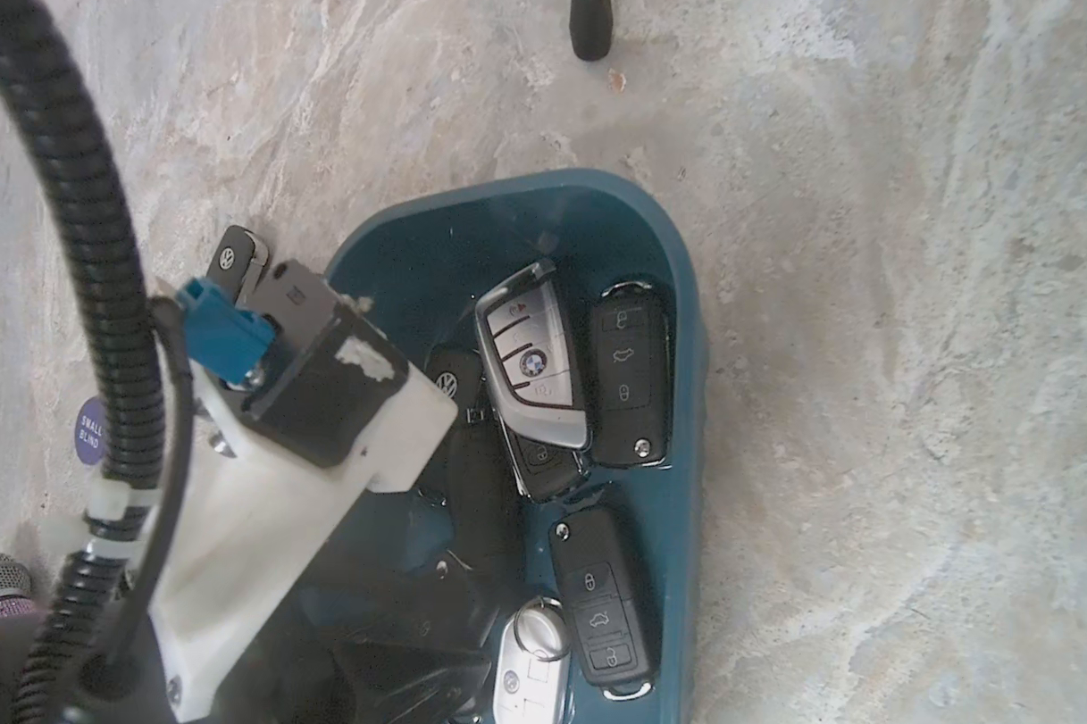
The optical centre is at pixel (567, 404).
Relative to the camera, what is the 3D location of the silver car key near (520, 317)? Give three values in meters along the axes x right, y down, z forward. -> (-0.013, -0.045, 0.247)
Give the 3D coordinates of the white fob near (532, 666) relative to the camera origin, in meters, with the axis convention x right, y down, z forward. -> (-0.008, 0.089, 0.250)
